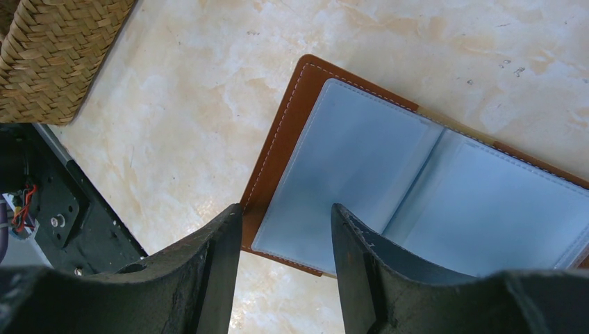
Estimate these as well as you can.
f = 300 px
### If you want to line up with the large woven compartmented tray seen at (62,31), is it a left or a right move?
Left

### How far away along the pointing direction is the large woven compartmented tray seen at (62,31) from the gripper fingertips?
Roughly 12.2 cm

